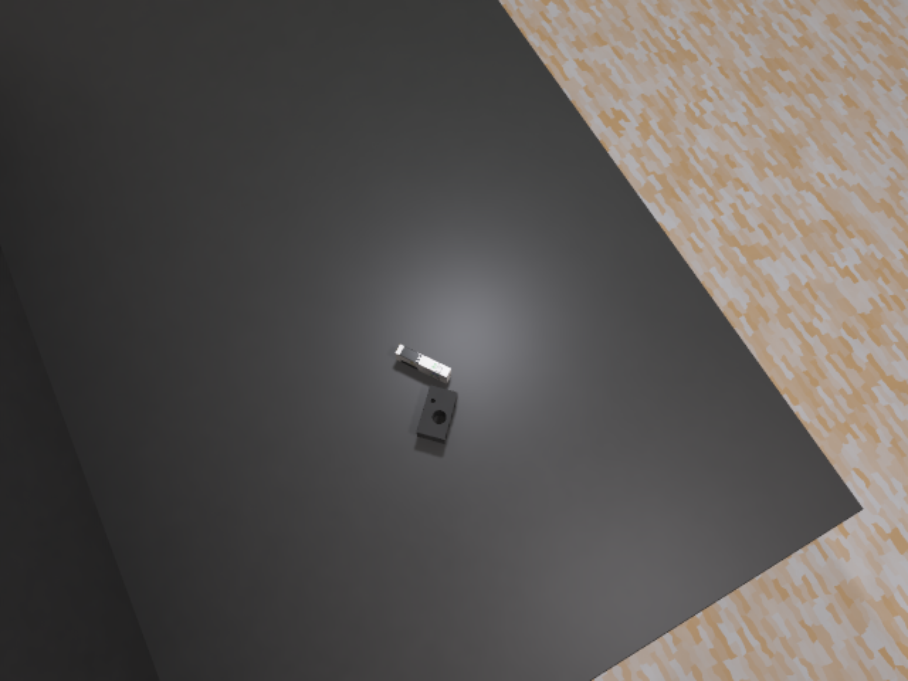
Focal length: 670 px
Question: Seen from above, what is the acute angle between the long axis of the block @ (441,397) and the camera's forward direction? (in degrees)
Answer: 14

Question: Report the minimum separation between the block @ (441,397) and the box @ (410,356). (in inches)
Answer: 0.7

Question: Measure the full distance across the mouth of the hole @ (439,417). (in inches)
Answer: 0.9

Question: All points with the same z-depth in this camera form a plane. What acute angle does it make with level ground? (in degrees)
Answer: 18

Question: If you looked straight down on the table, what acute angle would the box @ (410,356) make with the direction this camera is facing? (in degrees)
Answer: 65

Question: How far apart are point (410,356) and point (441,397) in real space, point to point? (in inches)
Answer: 3.4

